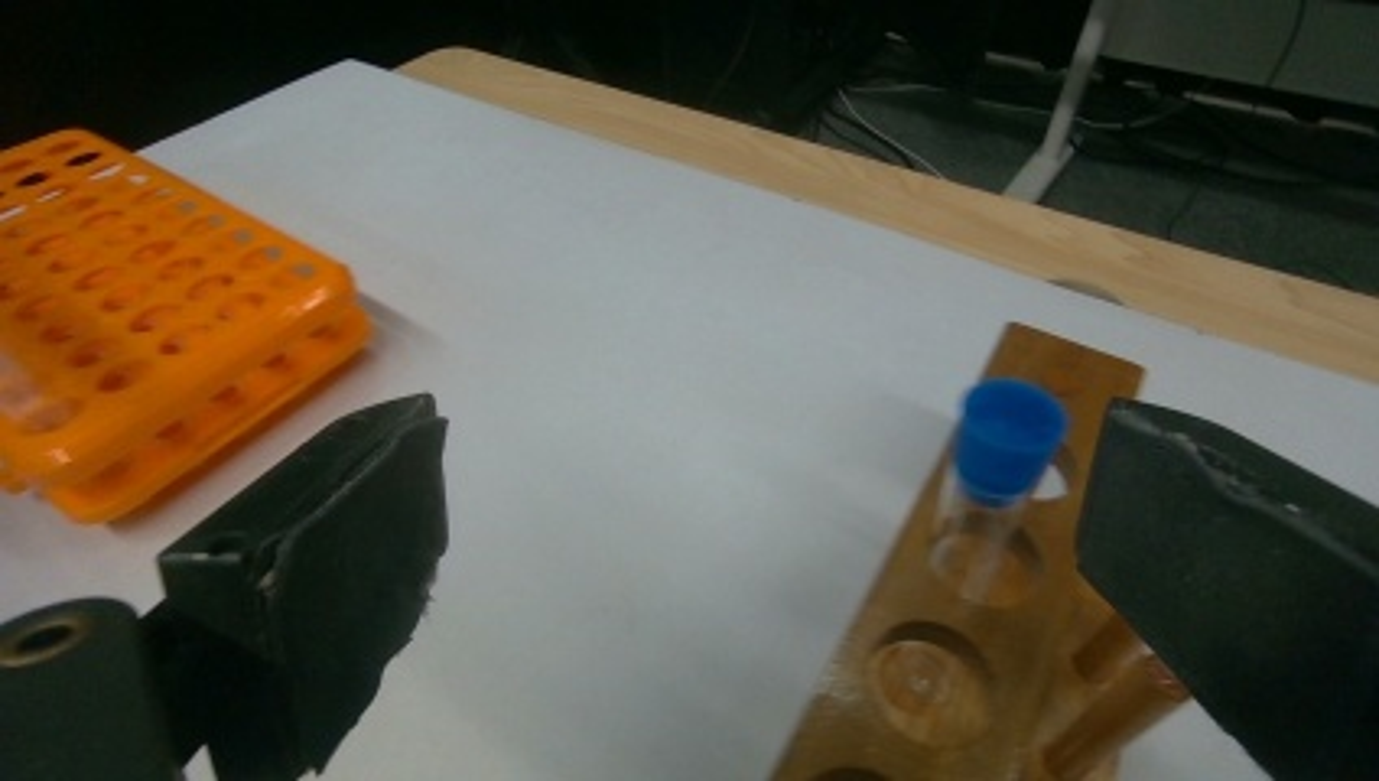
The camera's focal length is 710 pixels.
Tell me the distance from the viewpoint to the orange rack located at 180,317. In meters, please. 0.267 m
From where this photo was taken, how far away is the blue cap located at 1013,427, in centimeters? 11.5 cm
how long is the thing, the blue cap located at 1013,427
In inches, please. 0.8 in
